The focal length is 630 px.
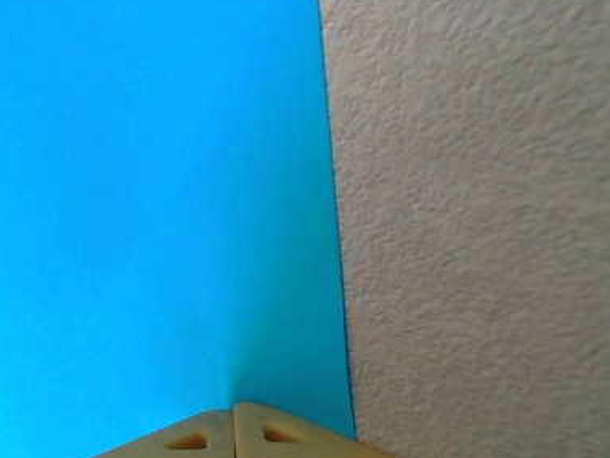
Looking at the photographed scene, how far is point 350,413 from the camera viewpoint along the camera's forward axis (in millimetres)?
77

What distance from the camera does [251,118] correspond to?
0.214ft

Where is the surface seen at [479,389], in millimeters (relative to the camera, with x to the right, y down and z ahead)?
(16, 15, 63)

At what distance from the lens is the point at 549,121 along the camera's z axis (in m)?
0.048

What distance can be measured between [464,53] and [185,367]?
6.0 centimetres

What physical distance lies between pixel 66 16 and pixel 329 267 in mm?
43

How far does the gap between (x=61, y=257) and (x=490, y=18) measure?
0.233 ft

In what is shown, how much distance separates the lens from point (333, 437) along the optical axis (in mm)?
81

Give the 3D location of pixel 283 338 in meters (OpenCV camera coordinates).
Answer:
(-0.003, 0.013, 0.077)

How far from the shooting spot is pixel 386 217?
2.44 inches

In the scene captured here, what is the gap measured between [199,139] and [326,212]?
0.017m

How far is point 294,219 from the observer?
0.224 ft

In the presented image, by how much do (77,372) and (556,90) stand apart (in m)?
0.087

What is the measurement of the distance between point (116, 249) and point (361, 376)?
0.038 metres

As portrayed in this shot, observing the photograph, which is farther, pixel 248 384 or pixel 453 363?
pixel 248 384

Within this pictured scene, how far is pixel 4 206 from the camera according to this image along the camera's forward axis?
94mm

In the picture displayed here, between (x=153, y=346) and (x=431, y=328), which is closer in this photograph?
(x=431, y=328)

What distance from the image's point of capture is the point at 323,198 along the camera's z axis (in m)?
0.065

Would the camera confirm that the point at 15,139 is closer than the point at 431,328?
No

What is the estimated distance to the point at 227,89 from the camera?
6.5 centimetres

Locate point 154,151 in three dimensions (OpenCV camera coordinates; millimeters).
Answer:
(-18, -9, 75)
